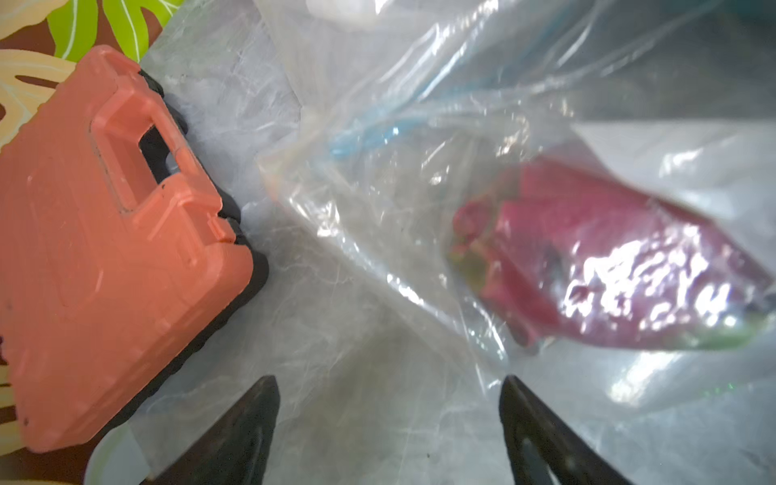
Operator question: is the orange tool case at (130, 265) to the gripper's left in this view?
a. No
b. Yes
b
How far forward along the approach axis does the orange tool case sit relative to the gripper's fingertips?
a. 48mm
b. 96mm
b
